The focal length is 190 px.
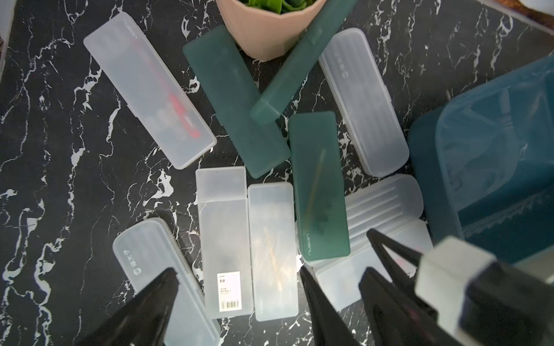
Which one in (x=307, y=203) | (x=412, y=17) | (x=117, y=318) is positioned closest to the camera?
(x=117, y=318)

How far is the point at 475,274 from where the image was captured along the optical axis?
0.302 ft

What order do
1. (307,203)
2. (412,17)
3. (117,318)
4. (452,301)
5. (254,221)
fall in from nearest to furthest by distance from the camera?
1. (117,318)
2. (452,301)
3. (307,203)
4. (254,221)
5. (412,17)

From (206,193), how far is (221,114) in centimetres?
10.7

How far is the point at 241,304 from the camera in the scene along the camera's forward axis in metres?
0.291

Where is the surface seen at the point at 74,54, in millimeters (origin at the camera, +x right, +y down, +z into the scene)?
(-273, -149, 268)

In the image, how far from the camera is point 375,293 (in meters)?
0.092

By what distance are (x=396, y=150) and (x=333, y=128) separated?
131mm

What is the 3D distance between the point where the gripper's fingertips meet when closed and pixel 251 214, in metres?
0.195

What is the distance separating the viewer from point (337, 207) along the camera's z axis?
251mm

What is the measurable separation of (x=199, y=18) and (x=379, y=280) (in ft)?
1.164

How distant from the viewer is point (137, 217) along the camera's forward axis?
0.290 meters

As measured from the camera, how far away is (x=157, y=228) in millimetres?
283

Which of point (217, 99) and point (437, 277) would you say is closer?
point (437, 277)

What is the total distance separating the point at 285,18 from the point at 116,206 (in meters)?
0.321

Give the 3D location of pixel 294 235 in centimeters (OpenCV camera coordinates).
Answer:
(3.6, 9.7, 30.1)

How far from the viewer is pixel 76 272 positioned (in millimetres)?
285

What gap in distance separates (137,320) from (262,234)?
0.766 ft

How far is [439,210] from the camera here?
0.290 metres

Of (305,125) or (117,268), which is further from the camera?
(117,268)

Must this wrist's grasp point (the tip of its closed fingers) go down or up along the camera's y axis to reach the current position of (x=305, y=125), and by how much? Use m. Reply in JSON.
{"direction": "up", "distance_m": 0.104}

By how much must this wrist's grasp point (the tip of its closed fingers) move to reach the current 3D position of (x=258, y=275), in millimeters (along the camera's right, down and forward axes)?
(-20, 105, 205)

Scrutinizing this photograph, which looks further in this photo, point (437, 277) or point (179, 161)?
point (179, 161)

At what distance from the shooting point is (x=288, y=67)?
21.0 cm

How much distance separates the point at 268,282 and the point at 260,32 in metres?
0.316

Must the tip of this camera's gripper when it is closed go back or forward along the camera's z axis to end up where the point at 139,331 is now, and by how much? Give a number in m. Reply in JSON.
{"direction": "back", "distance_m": 0.026}

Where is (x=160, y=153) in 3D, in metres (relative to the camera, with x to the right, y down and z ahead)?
(-0.163, -0.021, 0.288)
